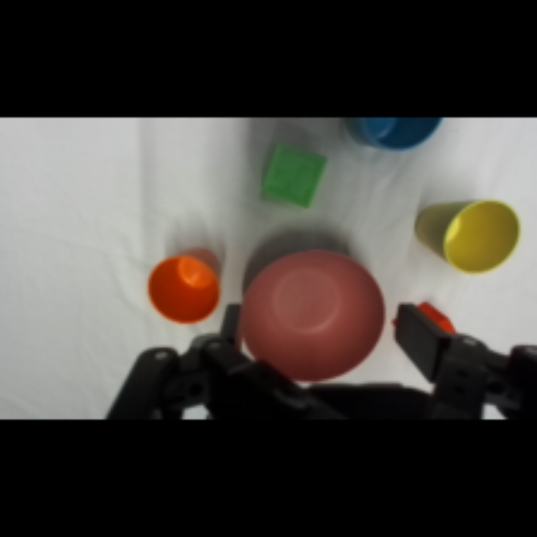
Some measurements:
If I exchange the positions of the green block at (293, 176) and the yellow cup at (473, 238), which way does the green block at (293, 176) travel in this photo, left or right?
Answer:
right
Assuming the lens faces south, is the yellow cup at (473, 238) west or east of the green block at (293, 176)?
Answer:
west
